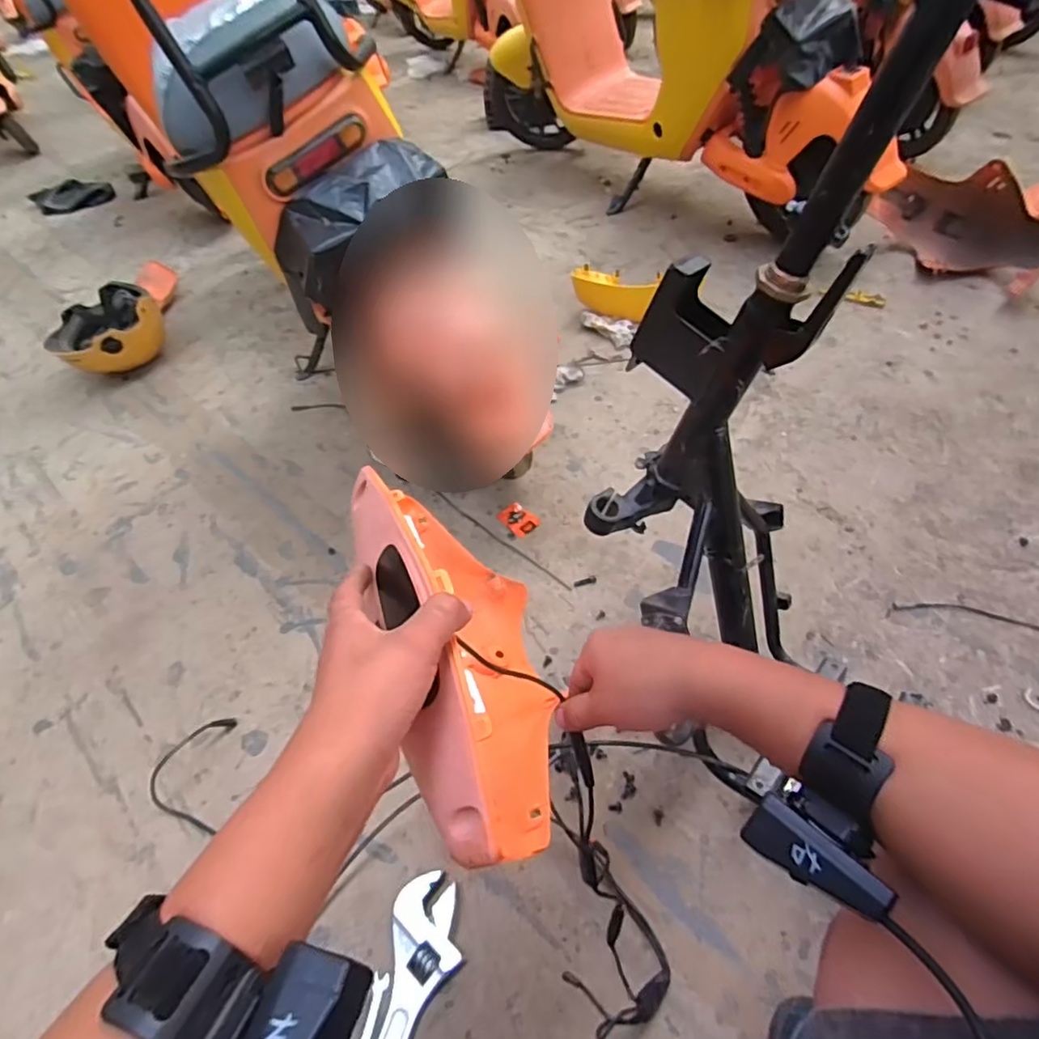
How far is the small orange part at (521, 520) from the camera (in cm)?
106.9
